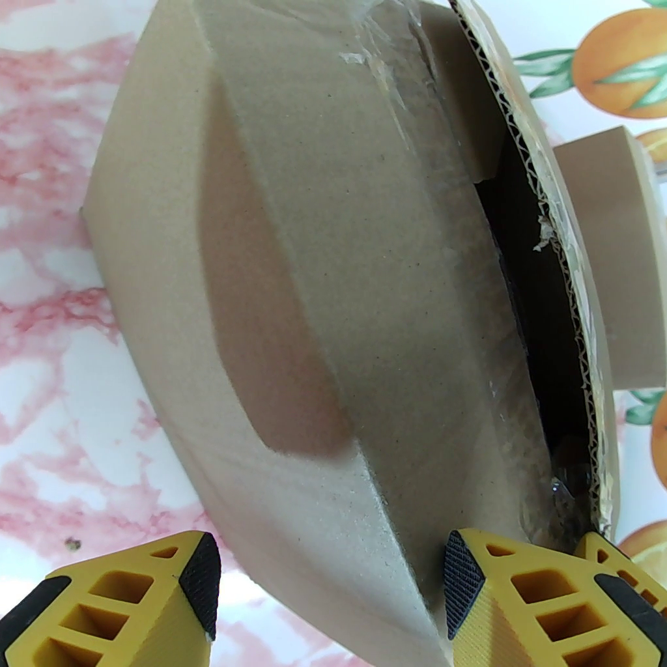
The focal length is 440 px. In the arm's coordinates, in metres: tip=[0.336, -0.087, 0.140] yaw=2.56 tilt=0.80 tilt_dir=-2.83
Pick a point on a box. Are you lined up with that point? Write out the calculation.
Box: pixel (326, 273)
Going straight down, the gripper lands at: (158, 453)
Offset right in the image ≈ -0.008 m (measured parallel to the ground, though from here the point appears right of the landing spot)
Offset up in the image ≈ 0.056 m
Image right, in the arm's axes = (cos(yaw), sin(yaw)) = (cos(2.56), sin(2.56)) = (-0.836, 0.549)
Image up, in the arm's axes = (-sin(yaw), cos(yaw)) = (-0.549, -0.836)
Move = offset right × image right + offset up × image up = -0.008 × (-0.836, 0.549) + 0.056 × (-0.549, -0.836) = (-0.024, -0.051) m
Target = tip + move = (0.336, -0.087) + (-0.024, -0.051) = (0.312, -0.138) m
Length of the move = √((-0.024)² + (-0.051)²) = 0.056 m
Lined up (within 0.02 m)? 0.056 ≥ 0.02, so no
